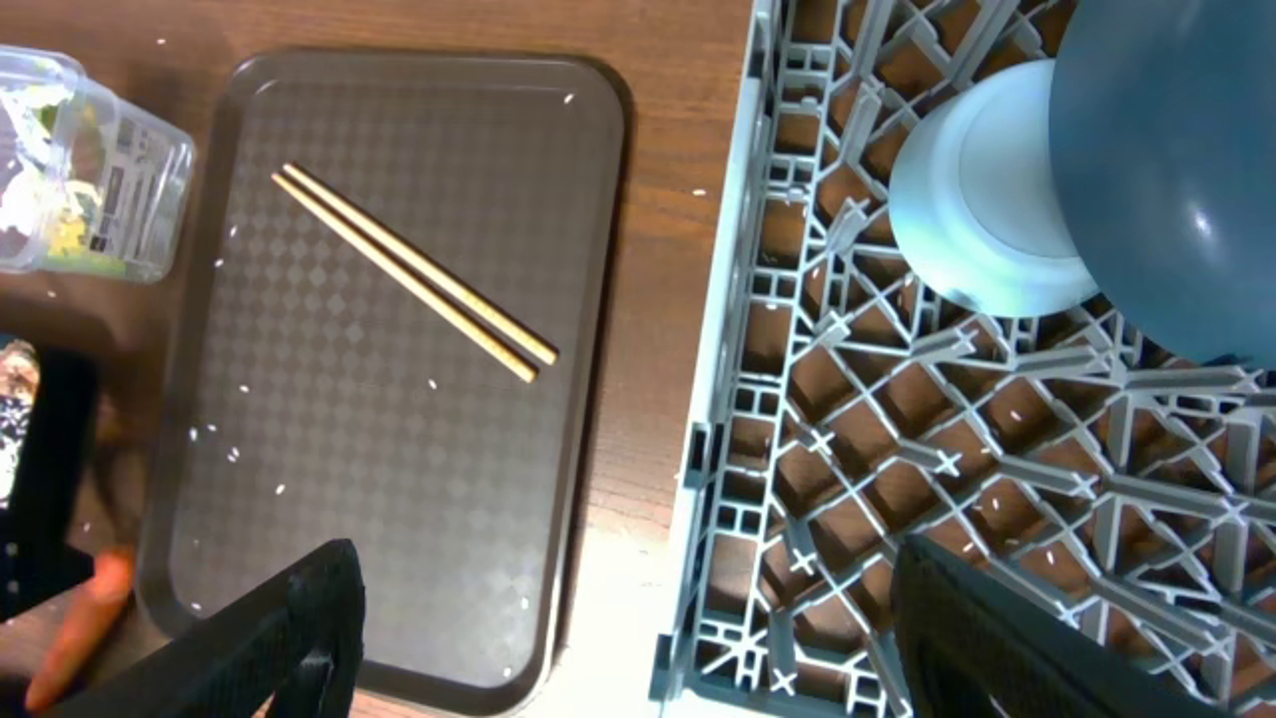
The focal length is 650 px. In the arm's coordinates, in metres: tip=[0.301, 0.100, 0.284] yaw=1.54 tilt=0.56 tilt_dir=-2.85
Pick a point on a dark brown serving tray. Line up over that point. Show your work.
Dark brown serving tray: pixel (355, 431)
Spot straight below the gripper: (728, 465)
Gap right in the picture ≈ -0.244 m
Gap up in the picture ≈ 0.017 m
Picture right, in the arm's axes = (cos(yaw), sin(yaw)) = (cos(1.54), sin(1.54)) = (0.031, 1.000)
Picture up, in the arm's axes = (-sin(yaw), cos(yaw)) = (-1.000, 0.031)
Move = gap right · picture right + gap up · picture up = -0.244 · (0.031, 1.000) + 0.017 · (-1.000, 0.031) = (-0.025, -0.243) m
New position = tip + move = (0.301, 0.100) + (-0.025, -0.243) = (0.276, -0.143) m
Length of the move = √((-0.025)² + (-0.243)²) = 0.244 m
Lined up before moving (within 0.02 m)? 0.244 ≥ 0.02, so no
